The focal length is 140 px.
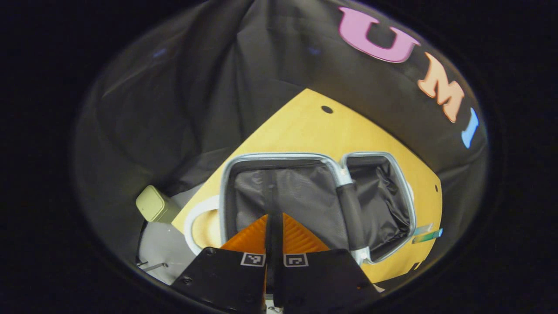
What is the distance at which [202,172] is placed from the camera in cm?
80.8

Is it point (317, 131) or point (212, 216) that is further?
point (317, 131)

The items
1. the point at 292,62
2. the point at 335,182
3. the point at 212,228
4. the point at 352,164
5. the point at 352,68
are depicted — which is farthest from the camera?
the point at 292,62

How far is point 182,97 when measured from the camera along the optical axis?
422 millimetres

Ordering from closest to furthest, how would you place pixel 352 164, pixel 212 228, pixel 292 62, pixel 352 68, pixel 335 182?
pixel 212 228 < pixel 335 182 < pixel 352 164 < pixel 352 68 < pixel 292 62

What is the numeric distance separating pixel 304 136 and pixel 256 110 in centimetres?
59.9

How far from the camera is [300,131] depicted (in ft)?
1.360

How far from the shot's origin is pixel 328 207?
0.761ft

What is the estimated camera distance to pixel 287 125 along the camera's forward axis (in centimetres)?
42.2

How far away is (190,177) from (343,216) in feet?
2.860

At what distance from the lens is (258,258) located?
63mm

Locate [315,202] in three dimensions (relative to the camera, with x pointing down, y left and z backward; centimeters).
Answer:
(8.5, -6.4, -23.4)

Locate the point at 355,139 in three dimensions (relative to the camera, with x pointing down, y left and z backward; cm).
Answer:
(-8.6, -28.1, -45.5)

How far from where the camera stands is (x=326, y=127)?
18.11 inches

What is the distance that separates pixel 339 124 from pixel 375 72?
32.7 centimetres

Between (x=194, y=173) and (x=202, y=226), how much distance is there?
0.708 meters

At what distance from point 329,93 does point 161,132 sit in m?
0.794

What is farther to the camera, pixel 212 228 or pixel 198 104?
pixel 198 104

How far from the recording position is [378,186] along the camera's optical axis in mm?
332

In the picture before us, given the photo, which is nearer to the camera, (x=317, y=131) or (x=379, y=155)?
(x=379, y=155)

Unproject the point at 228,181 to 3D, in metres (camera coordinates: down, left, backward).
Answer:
(0.040, 0.084, -0.216)

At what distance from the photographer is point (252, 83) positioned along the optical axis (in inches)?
26.80

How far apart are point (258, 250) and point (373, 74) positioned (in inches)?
27.16
